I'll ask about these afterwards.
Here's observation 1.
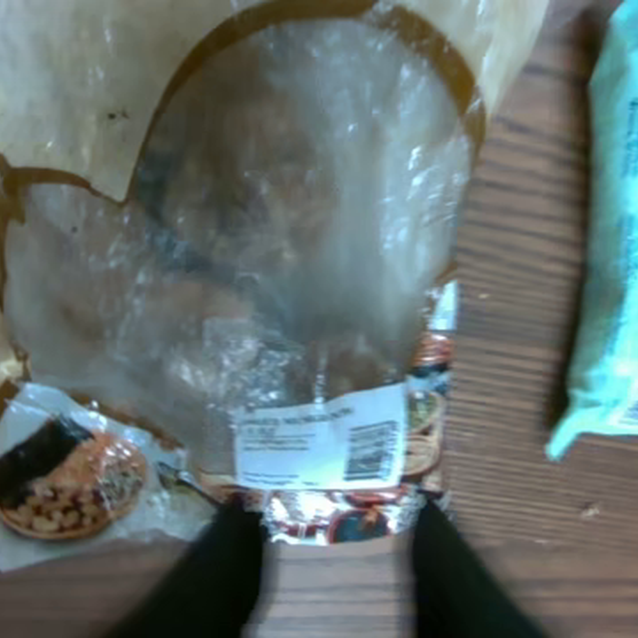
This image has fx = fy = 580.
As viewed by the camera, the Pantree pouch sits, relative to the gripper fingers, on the left.
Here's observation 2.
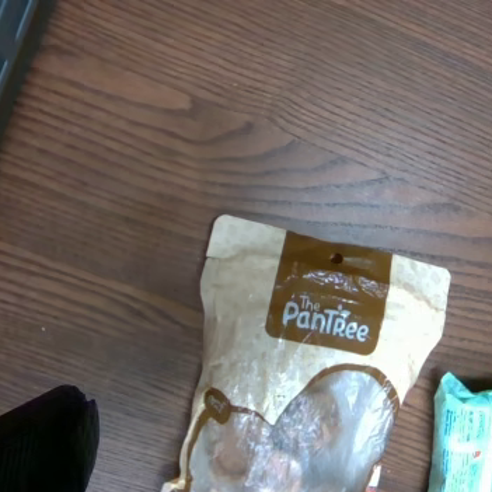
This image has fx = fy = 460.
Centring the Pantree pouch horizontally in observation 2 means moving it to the left.
